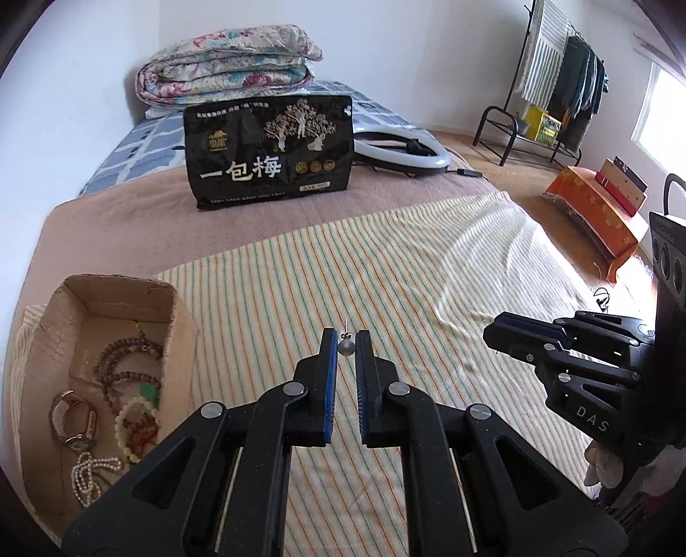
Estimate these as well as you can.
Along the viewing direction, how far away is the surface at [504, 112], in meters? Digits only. 1.318
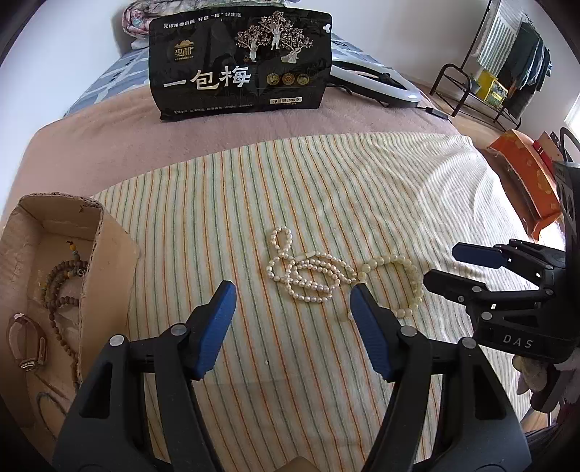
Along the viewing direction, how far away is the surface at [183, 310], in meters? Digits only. 0.141
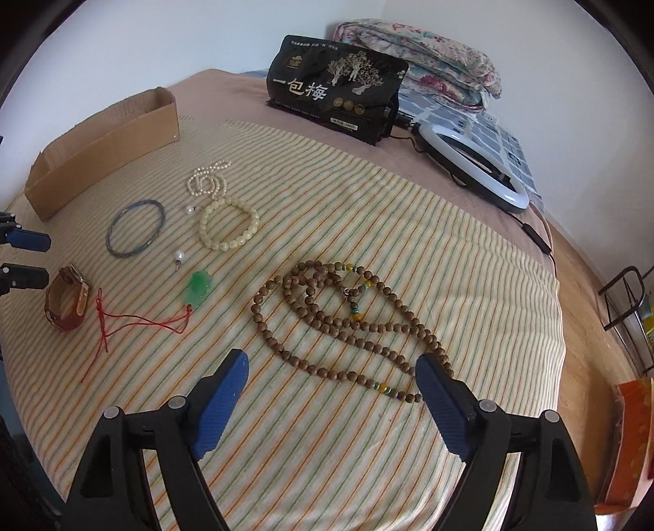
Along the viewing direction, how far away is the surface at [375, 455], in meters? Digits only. 0.131
